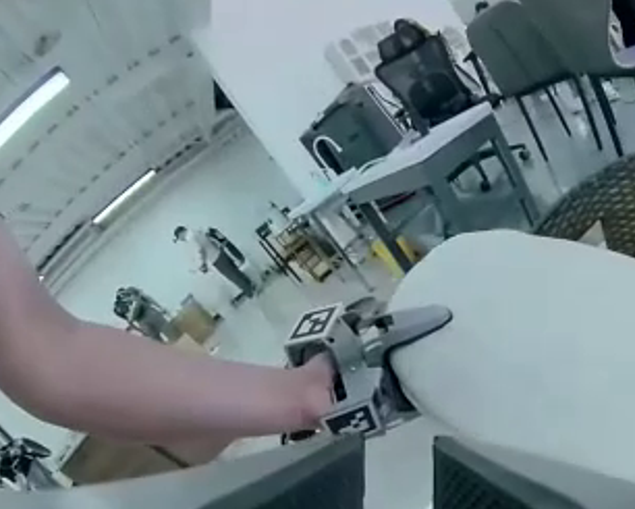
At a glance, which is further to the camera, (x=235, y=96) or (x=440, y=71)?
(x=235, y=96)

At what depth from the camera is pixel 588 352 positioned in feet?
0.710

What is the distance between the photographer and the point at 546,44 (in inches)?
37.59

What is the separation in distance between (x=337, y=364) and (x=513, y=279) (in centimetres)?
22.8

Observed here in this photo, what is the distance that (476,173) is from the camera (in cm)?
173.8

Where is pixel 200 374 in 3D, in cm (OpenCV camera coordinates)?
(-11.8, 11.4, 30.1)

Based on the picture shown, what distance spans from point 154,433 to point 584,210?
0.666 m

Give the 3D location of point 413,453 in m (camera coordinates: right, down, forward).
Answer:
(0.309, 0.705, 0.945)

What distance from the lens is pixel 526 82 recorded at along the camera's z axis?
3.811 ft

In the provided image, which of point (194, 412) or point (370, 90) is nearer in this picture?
point (194, 412)

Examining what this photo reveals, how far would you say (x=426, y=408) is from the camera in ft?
0.917

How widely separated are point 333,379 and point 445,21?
5701 mm

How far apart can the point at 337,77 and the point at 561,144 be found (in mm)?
2985

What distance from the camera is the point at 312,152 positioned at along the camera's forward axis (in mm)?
2863

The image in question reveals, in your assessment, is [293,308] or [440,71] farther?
[293,308]

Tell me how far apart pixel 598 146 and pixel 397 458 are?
166.5cm

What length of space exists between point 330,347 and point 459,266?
20.4 centimetres

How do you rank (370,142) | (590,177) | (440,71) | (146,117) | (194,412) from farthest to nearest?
1. (146,117)
2. (370,142)
3. (440,71)
4. (590,177)
5. (194,412)

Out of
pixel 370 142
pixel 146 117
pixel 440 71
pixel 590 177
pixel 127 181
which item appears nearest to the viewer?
pixel 590 177

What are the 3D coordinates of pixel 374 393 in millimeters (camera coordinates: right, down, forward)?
(50, 133, 282)

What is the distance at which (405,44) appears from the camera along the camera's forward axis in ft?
6.297

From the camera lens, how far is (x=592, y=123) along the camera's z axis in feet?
3.449

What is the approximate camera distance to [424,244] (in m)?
1.969
